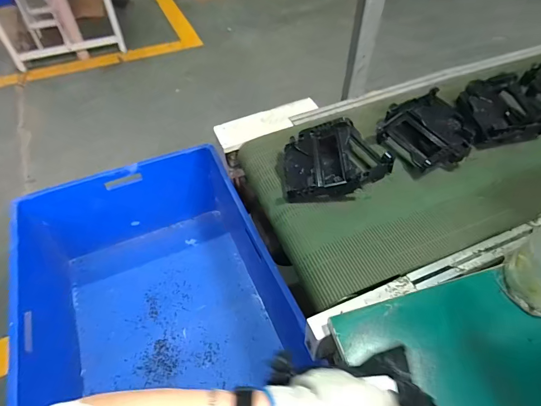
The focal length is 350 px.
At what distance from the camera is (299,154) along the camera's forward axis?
83.1 cm

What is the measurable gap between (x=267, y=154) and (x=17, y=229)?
2.462ft

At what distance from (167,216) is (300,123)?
615mm

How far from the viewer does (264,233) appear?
105.5 cm

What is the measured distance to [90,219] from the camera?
1140 mm

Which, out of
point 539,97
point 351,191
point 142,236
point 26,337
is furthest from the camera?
point 142,236

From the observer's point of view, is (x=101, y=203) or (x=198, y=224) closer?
(x=101, y=203)

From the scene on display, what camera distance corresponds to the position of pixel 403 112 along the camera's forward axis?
858 millimetres

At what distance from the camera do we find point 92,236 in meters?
1.164

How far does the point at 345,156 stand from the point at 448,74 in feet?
1.862

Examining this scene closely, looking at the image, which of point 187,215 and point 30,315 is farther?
point 187,215

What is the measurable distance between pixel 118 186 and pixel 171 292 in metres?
0.404

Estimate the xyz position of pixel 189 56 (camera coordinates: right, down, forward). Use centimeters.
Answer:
(-62.6, -113.4, 269.8)

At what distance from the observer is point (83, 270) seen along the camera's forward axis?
3.789ft

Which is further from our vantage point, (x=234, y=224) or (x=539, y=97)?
(x=234, y=224)

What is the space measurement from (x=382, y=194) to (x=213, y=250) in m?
0.680

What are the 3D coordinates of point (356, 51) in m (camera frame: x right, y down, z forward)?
(0.226, -0.396, 0.913)

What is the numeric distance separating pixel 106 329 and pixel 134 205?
41.1 cm

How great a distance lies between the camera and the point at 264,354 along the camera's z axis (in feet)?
3.515

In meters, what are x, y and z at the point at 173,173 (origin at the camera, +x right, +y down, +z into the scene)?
(-0.327, -0.098, 1.174)

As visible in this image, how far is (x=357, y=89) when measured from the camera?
1010mm

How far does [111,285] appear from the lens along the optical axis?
1.185 metres

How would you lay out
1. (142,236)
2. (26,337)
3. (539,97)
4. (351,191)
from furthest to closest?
(142,236) → (26,337) → (539,97) → (351,191)
